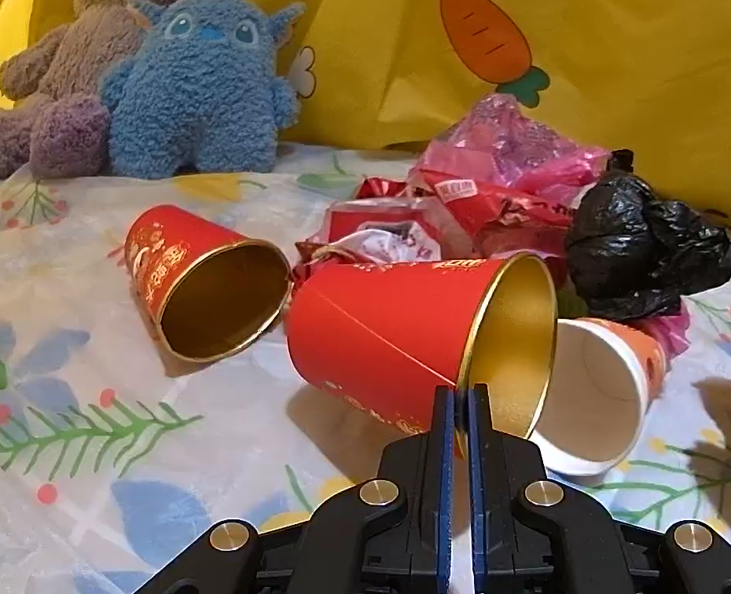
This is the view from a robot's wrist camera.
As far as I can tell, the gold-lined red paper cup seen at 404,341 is 14.0 cm from the camera.
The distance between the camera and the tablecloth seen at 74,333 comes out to 24.1 cm.
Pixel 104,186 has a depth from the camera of 36.6 cm.
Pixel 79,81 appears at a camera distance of 44.4 cm.
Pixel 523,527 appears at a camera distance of 7.0 cm.
